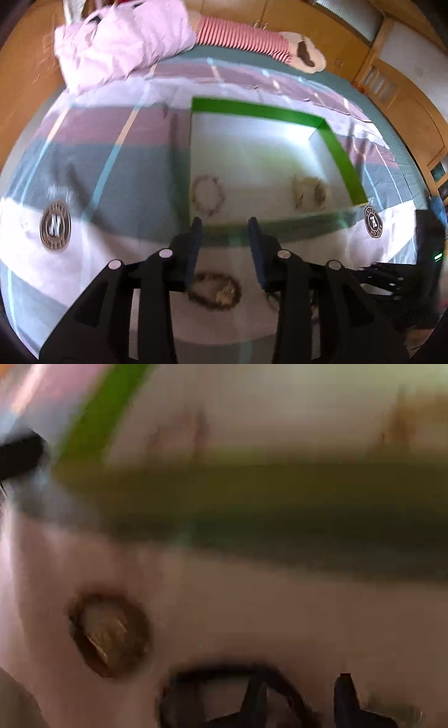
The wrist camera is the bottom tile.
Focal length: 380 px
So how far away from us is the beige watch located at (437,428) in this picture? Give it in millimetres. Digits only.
164

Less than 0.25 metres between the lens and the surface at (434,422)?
yes

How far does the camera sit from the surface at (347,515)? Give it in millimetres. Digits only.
155

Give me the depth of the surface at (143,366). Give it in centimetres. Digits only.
25.7

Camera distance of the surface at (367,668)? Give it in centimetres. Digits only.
15.0

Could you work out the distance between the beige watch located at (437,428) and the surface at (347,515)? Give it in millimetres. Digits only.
72

